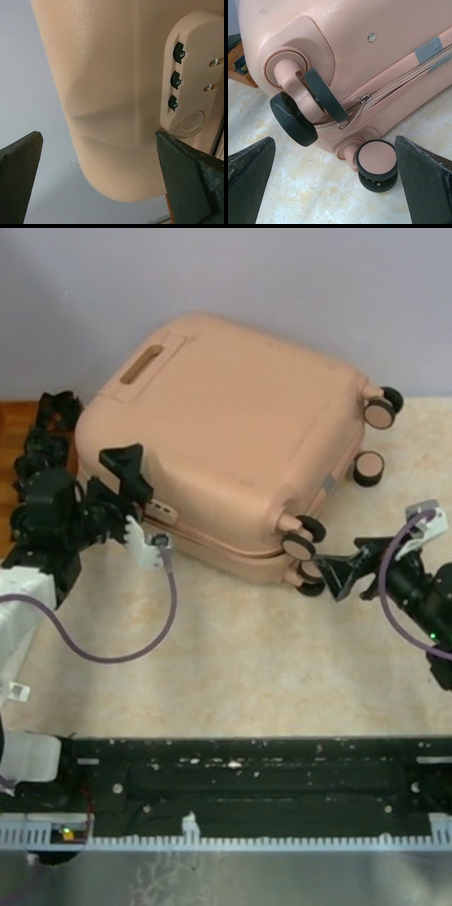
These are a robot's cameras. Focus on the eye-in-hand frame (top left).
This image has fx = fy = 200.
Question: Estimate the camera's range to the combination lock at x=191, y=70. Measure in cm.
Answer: 12.0cm

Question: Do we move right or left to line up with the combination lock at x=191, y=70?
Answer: right

